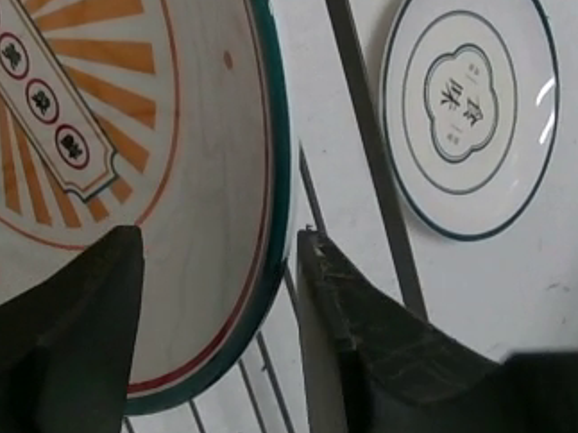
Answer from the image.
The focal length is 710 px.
In this picture, how far from the camera is the spot at (389, 394), in mm? A rough figure will do. Digits only. 63
Which object lies further away from the lens, the orange sunburst plate at pixel (24, 34) or the spot at (249, 34)? orange sunburst plate at pixel (24, 34)
How far does the spot at (172, 224) lie from the point of view of this shot, in mm? A rough figure will do. Digits only. 166
